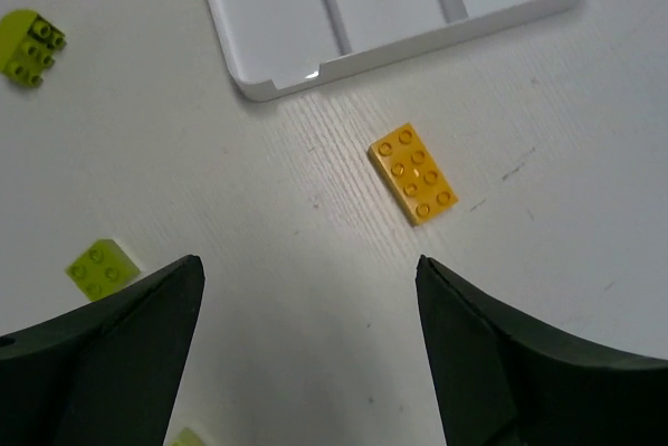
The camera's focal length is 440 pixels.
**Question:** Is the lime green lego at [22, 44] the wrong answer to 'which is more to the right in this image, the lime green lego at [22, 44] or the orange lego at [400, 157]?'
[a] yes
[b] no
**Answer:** [a] yes

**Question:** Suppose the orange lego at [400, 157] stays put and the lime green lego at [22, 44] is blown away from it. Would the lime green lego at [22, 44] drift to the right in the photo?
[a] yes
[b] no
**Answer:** [b] no

